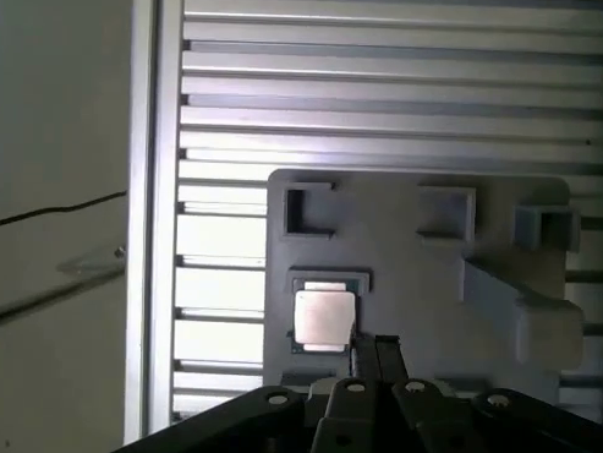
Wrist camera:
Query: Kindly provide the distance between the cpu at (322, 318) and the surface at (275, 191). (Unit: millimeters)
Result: Approximately 96 millimeters.
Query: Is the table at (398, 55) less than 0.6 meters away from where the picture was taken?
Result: yes
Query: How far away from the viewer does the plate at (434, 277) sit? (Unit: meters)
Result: The camera is 0.344 meters from the plate at (434, 277).
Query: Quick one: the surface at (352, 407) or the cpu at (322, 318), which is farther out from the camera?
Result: I'd go with the cpu at (322, 318).
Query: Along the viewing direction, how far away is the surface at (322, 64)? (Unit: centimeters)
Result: Depth: 34.8 centimeters.
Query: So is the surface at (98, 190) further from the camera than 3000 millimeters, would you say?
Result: no
